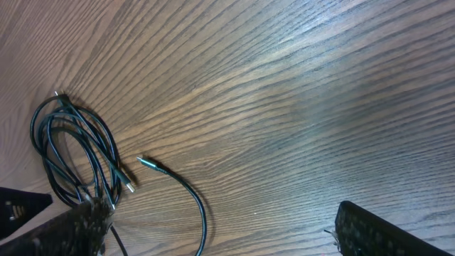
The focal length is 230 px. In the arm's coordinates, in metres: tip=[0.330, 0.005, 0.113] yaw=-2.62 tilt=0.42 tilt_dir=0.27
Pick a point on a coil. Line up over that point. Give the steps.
Coil: pixel (72, 152)
Spot straight below the gripper: (281, 127)
Gap right in the image: about -0.317 m
Gap up in the image: about -0.088 m
Image right, in the arm's axes = (cos(yaw), sin(yaw)) = (cos(-2.62), sin(-2.62)) = (-0.867, -0.498)
Image up, in the arm's axes = (-sin(yaw), cos(yaw)) = (0.498, -0.867)
Move = gap right * image right + gap up * image up = -0.317 * (-0.867, -0.498) + (-0.088) * (0.498, -0.867) = (0.231, 0.234) m
Goal = tip + move = (0.330, 0.005) + (0.231, 0.234) = (0.561, 0.239) m
Distance to move = sqrt(0.231^2 + 0.234^2) = 0.329 m
Lined up before the move (within 0.02 m)? 0.329 >= 0.02, so no
